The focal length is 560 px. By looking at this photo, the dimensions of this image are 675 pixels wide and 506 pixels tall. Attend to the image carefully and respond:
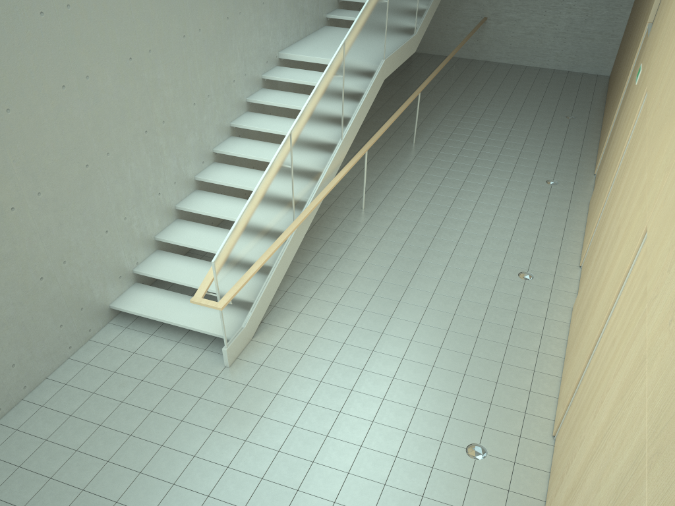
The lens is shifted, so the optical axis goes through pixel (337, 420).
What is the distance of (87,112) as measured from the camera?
504cm

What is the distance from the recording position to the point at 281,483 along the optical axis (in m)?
4.63

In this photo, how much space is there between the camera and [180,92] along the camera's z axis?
615cm

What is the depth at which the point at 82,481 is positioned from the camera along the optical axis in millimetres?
4597

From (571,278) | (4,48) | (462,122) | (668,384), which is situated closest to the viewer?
(668,384)

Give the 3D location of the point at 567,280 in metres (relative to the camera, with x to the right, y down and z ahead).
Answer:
(2.82, -1.72, 6.85)

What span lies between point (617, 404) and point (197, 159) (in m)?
5.86

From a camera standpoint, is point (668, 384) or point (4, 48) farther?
point (4, 48)

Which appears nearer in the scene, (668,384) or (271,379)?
(668,384)

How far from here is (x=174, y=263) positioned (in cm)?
633

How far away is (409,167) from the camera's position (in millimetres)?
9087

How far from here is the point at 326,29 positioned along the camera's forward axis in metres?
8.83

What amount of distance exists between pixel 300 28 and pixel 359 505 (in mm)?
7545

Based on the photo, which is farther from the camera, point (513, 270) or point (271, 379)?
point (513, 270)

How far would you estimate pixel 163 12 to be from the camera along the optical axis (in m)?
5.59

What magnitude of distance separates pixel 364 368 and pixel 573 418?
6.84 ft

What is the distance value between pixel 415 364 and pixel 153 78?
13.0 ft

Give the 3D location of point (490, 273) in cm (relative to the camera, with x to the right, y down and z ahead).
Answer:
(189, -182, 692)

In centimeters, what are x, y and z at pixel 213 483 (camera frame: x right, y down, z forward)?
(-102, 52, 461)

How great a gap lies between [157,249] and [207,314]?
128 cm

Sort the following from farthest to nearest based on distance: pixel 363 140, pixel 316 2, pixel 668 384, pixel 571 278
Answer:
pixel 363 140
pixel 316 2
pixel 571 278
pixel 668 384

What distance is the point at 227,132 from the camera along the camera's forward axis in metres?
7.22

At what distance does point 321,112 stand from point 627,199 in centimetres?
330
